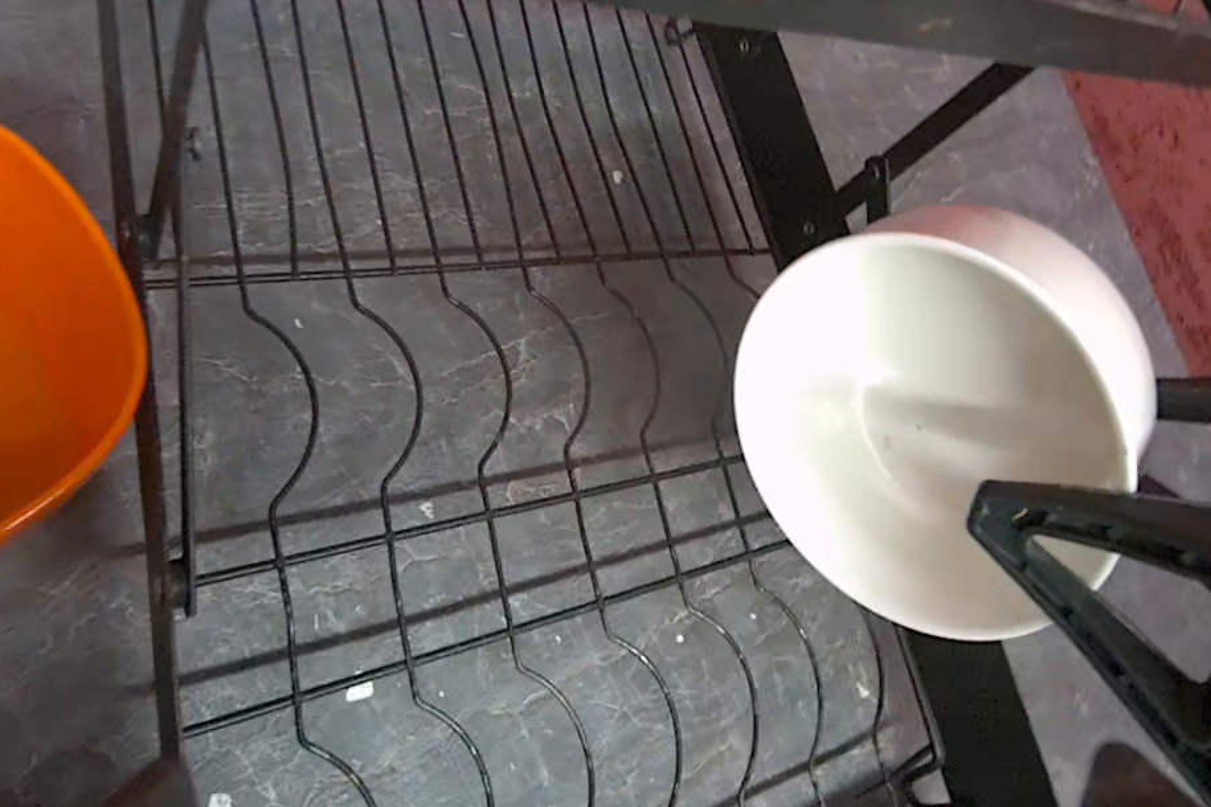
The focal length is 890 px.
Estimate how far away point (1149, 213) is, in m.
0.727
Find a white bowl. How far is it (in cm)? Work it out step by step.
Position in the image: (945, 359)
Endpoints: (829, 579), (1049, 230)
Span in the image = √((1049 - 829)² + (579 - 230)²) = 413 px
True span ≈ 10.7 cm
Distance from the camera = focal length × true span / span in the image = 890 × 10.7 / 413 = 23.1 cm
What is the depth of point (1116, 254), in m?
0.654
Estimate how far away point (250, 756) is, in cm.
26.8
